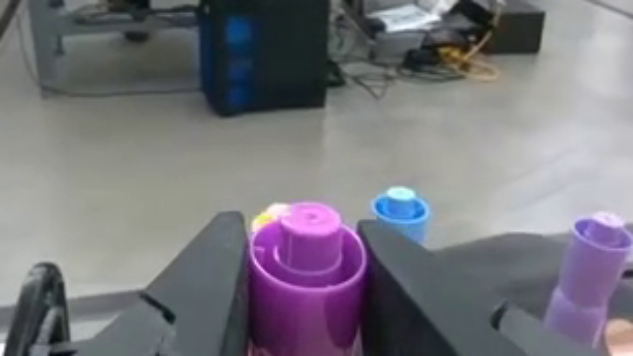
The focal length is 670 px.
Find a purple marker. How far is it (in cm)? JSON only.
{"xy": [600, 247], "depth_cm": 19.9}
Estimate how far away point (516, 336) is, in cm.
6.8
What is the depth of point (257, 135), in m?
2.359
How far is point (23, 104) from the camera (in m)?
2.738
